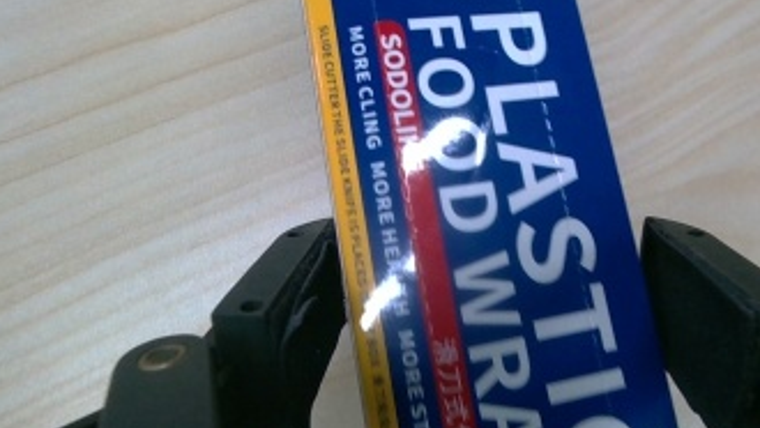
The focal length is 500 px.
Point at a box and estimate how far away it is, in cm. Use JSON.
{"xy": [519, 408], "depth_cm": 8.0}
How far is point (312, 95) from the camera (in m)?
0.14
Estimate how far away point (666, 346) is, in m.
0.09
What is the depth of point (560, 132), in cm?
8.8
